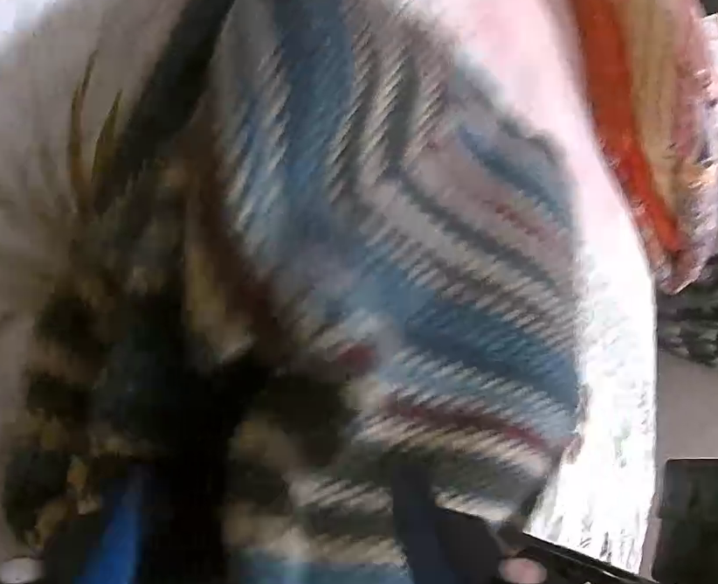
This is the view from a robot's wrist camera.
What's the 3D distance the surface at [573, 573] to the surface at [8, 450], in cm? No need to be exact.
25 centimeters

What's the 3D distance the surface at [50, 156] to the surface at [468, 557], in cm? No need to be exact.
16 centimeters

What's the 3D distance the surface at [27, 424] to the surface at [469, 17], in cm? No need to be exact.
48 centimeters

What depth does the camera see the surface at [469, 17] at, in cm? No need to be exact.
45 centimeters

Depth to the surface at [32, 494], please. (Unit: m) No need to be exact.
0.12 meters

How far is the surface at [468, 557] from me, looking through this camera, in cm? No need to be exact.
9 centimeters

